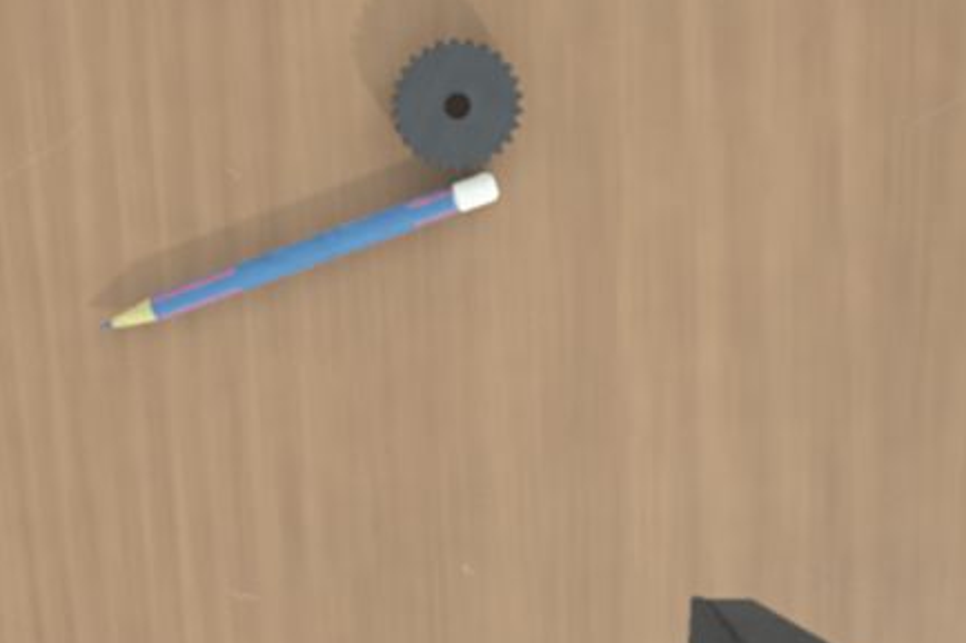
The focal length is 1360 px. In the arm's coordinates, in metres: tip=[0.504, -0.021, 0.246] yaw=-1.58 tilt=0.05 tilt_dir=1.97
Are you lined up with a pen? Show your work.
Pen: pixel (312, 250)
Where the gripper would land: (354, 312)
Gap right in the image ≈ -0.010 m
Gap up in the image ≈ 0.018 m
Image right, in the arm's axes = (cos(yaw), sin(yaw)) = (cos(-1.58), sin(-1.58)) = (-0.009, -1.000)
Image up, in the arm's axes = (-sin(yaw), cos(yaw)) = (1.000, -0.009)
Move = gap right × image right + gap up × image up = -0.010 × (-0.009, -1.000) + 0.018 × (1.000, -0.009) = (0.018, 0.010) m
Target = tip + move = (0.504, -0.021) + (0.018, 0.010) = (0.522, -0.011) m
Distance to move = √(0.018² + 0.010²) = 0.021 m
Lined up (within 0.02 m)? 0.021 ≥ 0.02, so no
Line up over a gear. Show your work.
Gear: pixel (481, 112)
Where the gripper would land: (354, 312)
Gap right in the image ≈ 0.032 m
Gap up in the image ≈ 0.052 m
Image right, in the arm's axes = (cos(yaw), sin(yaw)) = (cos(-1.58), sin(-1.58)) = (-0.009, -1.000)
Image up, in the arm's axes = (-sin(yaw), cos(yaw)) = (1.000, -0.009)
Move = gap right × image right + gap up × image up = 0.032 × (-0.009, -1.000) + 0.052 × (1.000, -0.009) = (0.052, -0.032) m
Target = tip + move = (0.504, -0.021) + (0.052, -0.032) = (0.556, -0.053) m
Distance to move = √(0.052² + (-0.032)²) = 0.061 m
Lined up already (within 0.02 m)? 0.061 ≥ 0.02, so no
